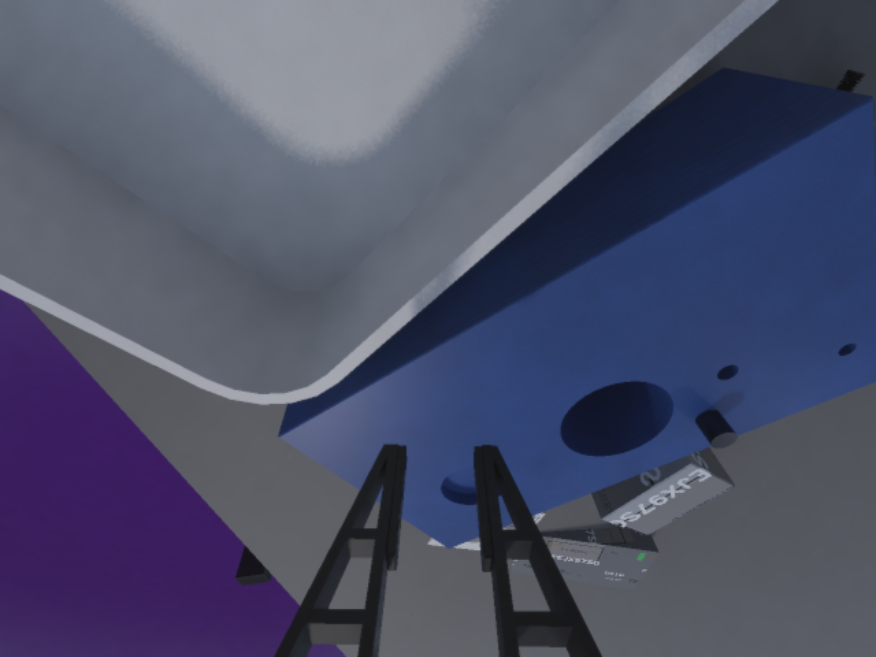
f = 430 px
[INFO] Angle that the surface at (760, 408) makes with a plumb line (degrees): 90 degrees
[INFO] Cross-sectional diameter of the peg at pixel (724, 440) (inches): 0.4 inches
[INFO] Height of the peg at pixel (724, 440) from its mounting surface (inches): 0.4 inches
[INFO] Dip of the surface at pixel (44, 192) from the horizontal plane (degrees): 90 degrees
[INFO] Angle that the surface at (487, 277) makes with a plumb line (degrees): 0 degrees
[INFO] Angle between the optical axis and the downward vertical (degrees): 37 degrees
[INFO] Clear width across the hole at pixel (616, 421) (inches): 1.8 inches
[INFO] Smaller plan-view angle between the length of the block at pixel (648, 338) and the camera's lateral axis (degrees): 34 degrees
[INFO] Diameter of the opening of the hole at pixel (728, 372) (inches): 0.3 inches
